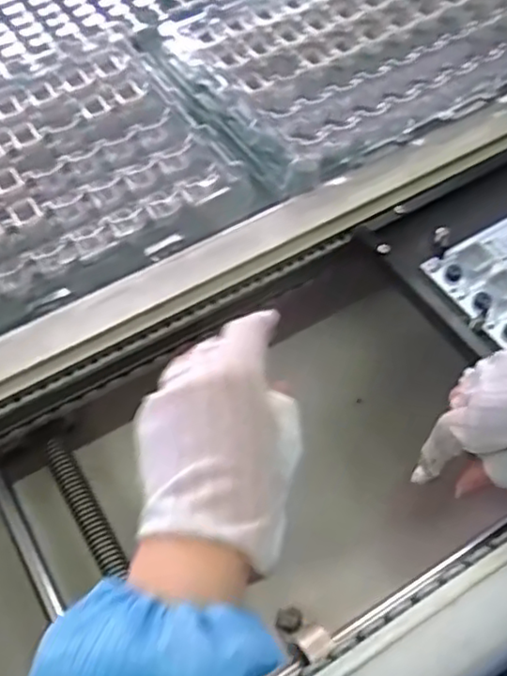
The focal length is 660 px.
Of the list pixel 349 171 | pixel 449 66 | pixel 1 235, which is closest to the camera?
pixel 1 235

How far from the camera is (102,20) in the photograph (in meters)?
0.621

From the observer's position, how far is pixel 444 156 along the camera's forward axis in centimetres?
54.3

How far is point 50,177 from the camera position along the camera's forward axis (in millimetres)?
510

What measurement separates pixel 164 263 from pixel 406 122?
22.2cm

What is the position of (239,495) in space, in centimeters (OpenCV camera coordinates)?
(-0.6, 7.0, 29.2)

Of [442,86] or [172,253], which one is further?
[442,86]

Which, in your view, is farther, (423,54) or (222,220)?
(423,54)

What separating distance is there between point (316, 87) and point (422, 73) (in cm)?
9.1

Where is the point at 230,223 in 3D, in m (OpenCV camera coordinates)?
(-0.018, -0.086, 0.506)

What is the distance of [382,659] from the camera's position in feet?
1.084

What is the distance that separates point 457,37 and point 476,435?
0.385 m

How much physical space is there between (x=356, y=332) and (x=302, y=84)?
0.208 metres

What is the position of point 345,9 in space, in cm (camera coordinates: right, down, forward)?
(8.1, -28.8, 60.3)

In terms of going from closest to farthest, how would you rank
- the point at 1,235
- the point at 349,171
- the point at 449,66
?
the point at 1,235 < the point at 349,171 < the point at 449,66

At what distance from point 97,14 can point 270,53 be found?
0.184 metres

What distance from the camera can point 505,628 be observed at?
0.342 metres

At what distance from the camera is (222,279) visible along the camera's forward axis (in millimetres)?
482

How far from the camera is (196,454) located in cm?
30.2

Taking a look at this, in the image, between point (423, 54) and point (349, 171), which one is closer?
point (349, 171)

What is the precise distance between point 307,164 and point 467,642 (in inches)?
13.35

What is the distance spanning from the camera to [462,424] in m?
0.375

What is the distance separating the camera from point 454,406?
39.8cm
